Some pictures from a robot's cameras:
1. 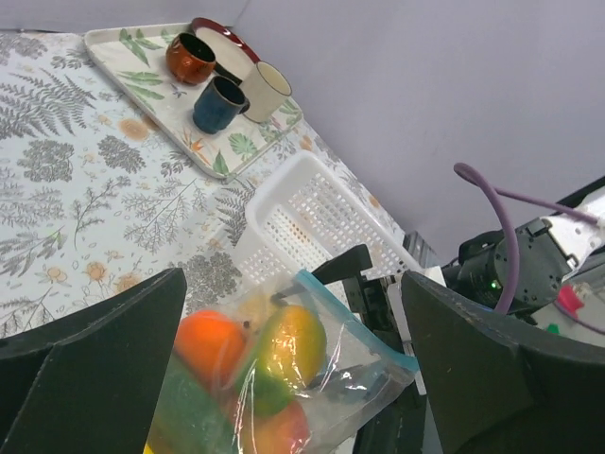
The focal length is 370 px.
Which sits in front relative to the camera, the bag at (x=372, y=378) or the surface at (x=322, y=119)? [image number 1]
bag at (x=372, y=378)
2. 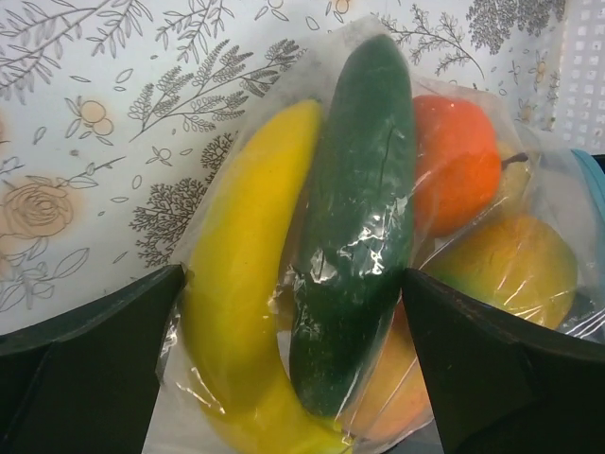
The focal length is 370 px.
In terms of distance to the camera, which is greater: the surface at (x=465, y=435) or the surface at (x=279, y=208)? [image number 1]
surface at (x=279, y=208)
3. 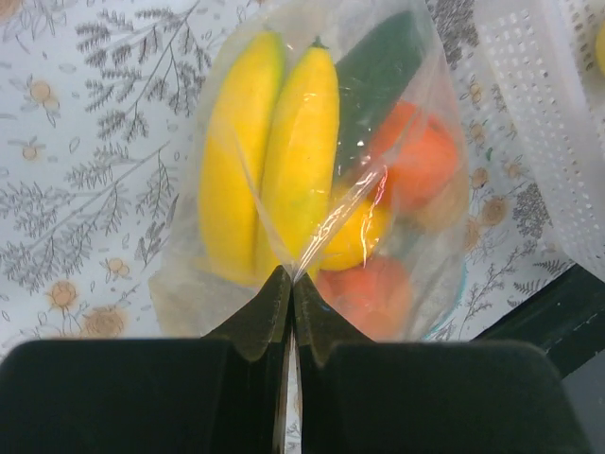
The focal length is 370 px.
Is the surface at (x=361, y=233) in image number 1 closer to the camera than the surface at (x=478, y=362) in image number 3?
no
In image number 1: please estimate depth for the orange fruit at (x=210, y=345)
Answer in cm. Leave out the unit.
30.6
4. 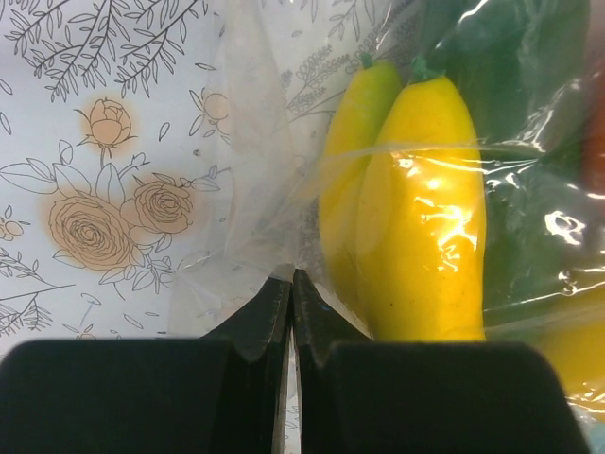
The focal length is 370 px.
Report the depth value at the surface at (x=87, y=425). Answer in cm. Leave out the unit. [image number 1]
8.1
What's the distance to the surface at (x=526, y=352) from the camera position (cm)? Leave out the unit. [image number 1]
6.9
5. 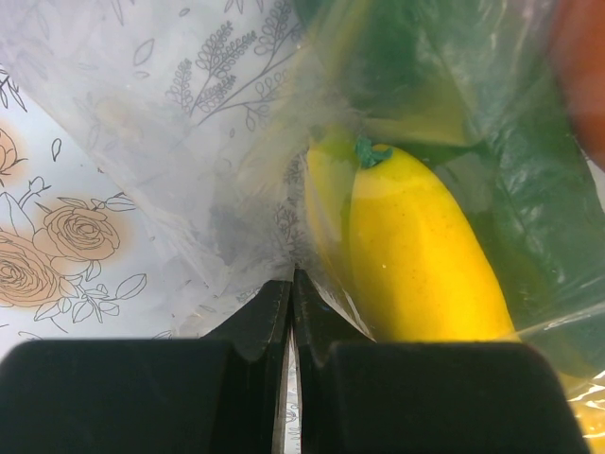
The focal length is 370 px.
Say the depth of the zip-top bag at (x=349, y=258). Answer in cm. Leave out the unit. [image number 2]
12.1
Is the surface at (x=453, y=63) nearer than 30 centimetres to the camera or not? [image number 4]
yes
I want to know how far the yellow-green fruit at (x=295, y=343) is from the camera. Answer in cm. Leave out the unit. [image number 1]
30.5
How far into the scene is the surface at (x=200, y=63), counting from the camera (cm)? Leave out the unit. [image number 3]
27.0
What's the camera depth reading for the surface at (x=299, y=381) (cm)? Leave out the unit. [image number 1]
29.5
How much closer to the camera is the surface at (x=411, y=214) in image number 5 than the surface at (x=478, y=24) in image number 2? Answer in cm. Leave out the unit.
15.9
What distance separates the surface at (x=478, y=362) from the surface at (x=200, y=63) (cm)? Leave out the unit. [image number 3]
28.6
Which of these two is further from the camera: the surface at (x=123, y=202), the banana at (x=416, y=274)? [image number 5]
surface at (x=123, y=202)
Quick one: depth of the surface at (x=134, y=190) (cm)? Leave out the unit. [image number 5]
13.0
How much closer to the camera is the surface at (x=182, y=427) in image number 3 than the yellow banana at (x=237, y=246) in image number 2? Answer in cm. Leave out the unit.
9.3
